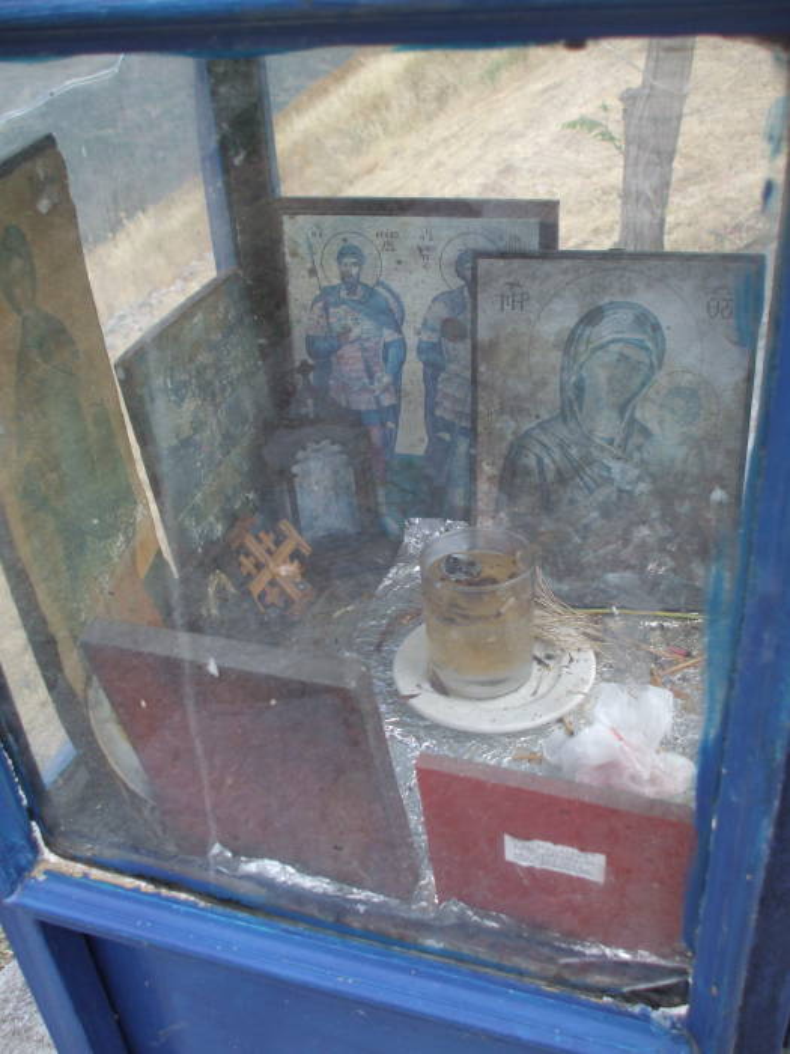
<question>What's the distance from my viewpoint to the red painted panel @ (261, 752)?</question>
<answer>Depth: 34.7in.</answer>
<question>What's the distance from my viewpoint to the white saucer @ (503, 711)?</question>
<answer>Depth: 38.9in.</answer>
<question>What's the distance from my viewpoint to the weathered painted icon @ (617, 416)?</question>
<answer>Depth: 38.3in.</answer>
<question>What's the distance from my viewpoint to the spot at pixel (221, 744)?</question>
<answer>Depth: 35.0in.</answer>
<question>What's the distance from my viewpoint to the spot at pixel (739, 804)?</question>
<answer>Depth: 29.1in.</answer>
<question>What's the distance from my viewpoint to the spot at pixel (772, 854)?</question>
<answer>Depth: 29.3in.</answer>
